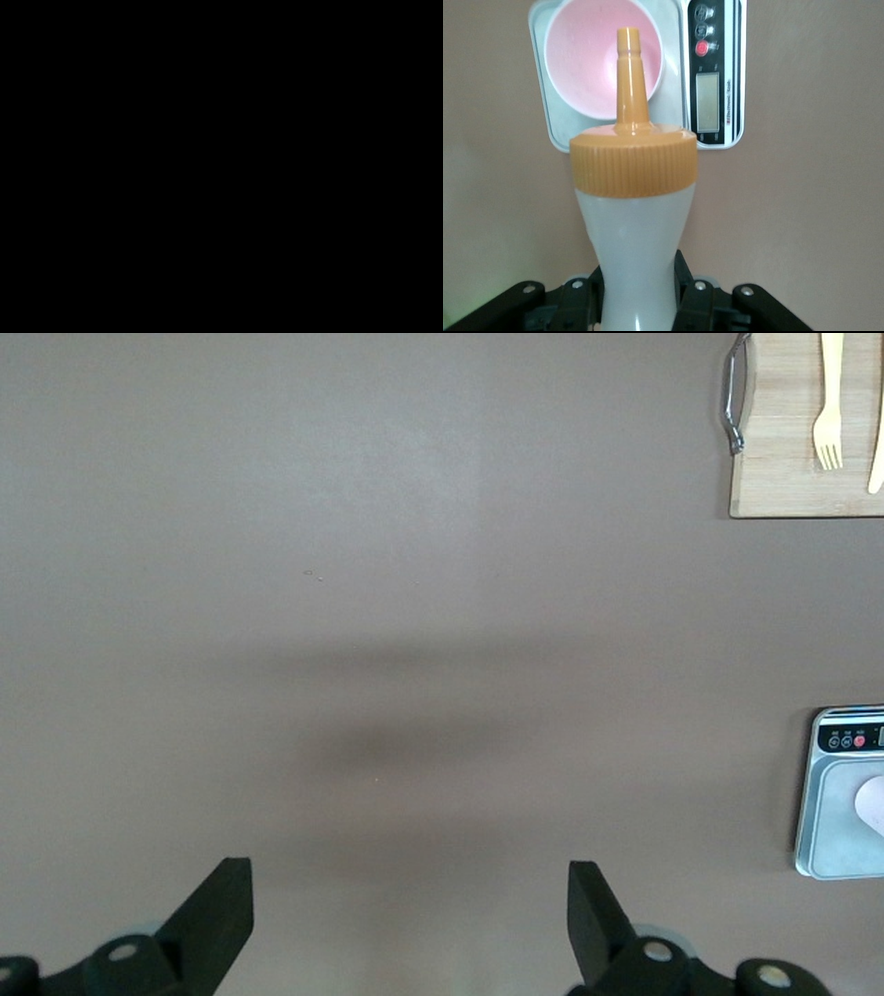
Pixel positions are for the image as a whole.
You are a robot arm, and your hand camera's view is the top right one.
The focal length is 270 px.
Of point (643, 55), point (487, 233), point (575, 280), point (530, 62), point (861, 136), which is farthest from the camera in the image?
point (487, 233)

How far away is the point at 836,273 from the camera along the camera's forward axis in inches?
12.13

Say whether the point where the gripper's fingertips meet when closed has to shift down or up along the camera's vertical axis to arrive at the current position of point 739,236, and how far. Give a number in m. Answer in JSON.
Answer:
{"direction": "down", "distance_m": 0.023}

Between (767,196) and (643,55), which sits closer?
(643,55)

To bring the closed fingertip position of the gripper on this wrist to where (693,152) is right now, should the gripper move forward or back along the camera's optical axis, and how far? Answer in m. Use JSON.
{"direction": "forward", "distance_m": 0.100}

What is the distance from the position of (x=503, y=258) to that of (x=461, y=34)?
29.6 centimetres

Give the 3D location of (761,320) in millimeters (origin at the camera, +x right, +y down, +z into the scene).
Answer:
(35, 56, 96)

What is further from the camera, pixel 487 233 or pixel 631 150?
pixel 487 233

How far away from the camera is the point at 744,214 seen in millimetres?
306

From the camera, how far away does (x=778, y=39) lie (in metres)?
0.25

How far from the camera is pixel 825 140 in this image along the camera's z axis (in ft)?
0.88

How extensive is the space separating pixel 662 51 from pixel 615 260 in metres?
0.19

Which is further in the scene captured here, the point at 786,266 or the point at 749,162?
the point at 786,266

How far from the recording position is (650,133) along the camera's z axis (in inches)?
3.55

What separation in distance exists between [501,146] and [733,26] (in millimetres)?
301

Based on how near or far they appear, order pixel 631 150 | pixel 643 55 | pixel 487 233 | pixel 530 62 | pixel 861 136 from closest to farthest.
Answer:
pixel 631 150
pixel 643 55
pixel 861 136
pixel 530 62
pixel 487 233

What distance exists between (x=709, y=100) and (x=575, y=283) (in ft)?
0.65

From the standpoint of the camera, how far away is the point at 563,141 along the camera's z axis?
0.28 meters

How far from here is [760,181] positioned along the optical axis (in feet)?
0.96

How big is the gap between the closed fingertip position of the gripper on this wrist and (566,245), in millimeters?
237

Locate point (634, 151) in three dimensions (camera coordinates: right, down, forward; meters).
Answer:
(-0.009, -0.005, 0.081)

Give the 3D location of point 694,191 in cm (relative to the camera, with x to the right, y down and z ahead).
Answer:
(3.3, 2.8, 30.7)

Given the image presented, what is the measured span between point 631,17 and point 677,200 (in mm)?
150

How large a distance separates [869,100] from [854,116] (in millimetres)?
18

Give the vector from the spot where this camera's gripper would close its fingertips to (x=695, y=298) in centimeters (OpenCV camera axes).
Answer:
(2.3, -0.8, -5.9)

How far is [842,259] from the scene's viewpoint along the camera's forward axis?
302mm

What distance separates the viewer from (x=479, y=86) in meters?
0.31
